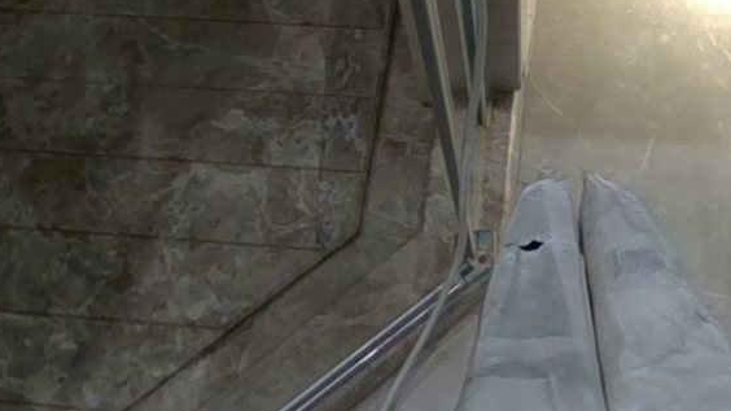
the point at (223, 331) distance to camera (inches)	30.0
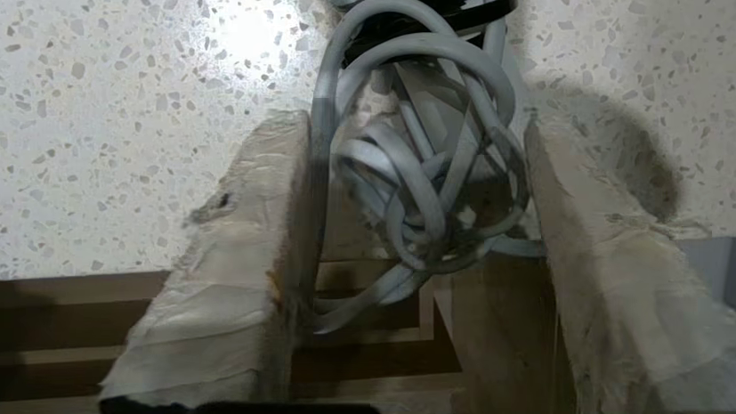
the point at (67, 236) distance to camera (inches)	8.2
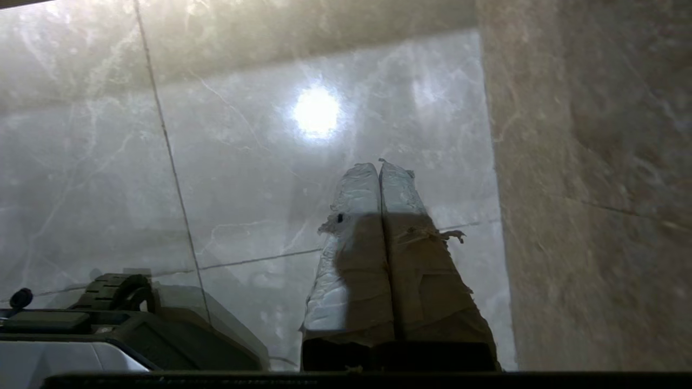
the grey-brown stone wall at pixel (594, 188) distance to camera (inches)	14.8
